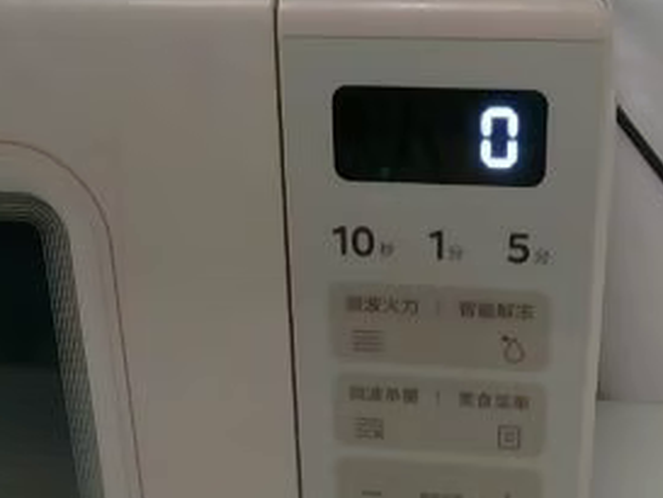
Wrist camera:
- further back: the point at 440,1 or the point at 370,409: the point at 370,409
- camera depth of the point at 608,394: 552 mm
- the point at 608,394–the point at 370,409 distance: 335 mm
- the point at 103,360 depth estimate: 275 mm
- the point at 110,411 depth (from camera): 281 mm
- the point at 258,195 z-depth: 246 mm
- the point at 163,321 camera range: 266 mm
